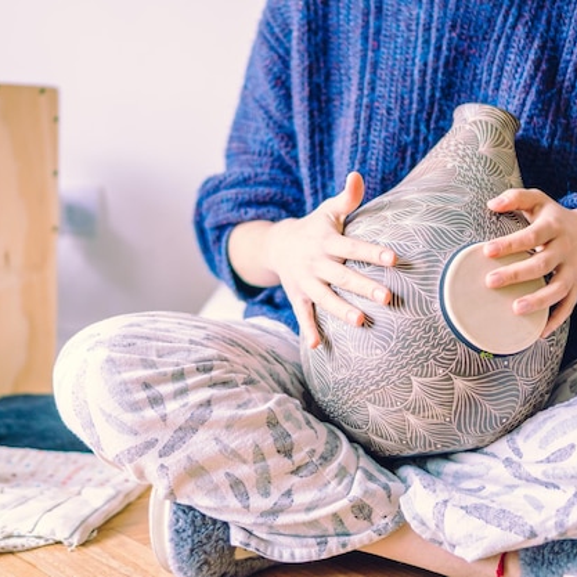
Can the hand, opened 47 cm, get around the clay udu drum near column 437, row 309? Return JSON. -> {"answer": true}
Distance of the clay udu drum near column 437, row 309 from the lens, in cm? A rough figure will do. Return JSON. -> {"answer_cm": 144}
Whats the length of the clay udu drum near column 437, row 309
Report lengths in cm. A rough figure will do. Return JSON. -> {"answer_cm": 34}
